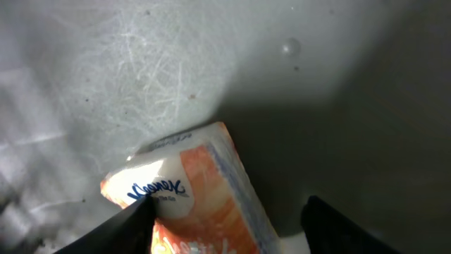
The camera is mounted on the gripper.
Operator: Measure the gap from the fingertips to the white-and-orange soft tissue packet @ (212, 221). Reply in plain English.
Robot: The white-and-orange soft tissue packet @ (212, 221) is located 14 mm from the end effector's fingertips.
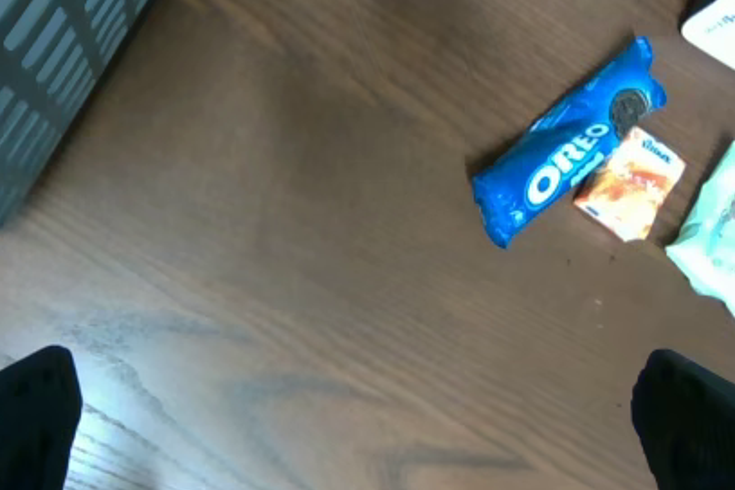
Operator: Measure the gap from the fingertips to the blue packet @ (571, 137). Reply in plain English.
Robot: The blue packet @ (571, 137) is located 359 mm from the end effector's fingertips.
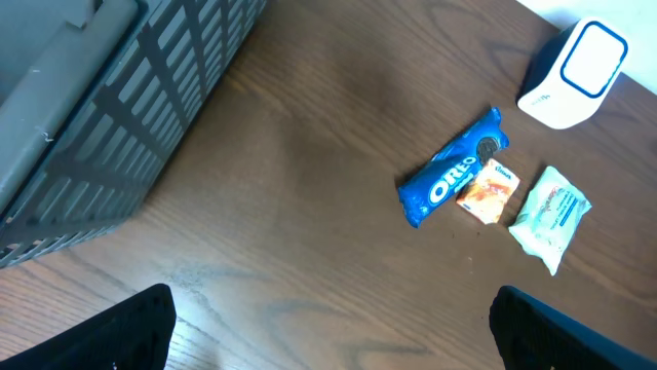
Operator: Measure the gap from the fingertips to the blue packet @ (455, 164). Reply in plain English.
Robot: The blue packet @ (455, 164) is located 357 mm from the end effector's fingertips.
